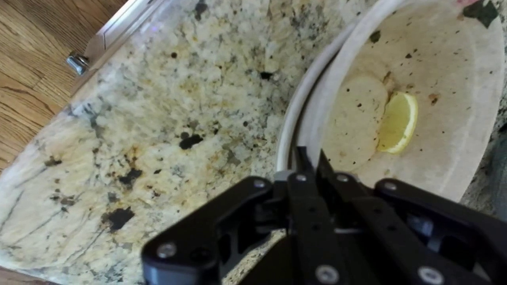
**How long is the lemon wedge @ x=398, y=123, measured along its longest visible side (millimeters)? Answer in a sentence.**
The estimated length of the lemon wedge @ x=398, y=123 is 53 mm.

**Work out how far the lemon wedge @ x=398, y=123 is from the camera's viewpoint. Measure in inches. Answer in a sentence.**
The depth of the lemon wedge @ x=398, y=123 is 9.8 in.

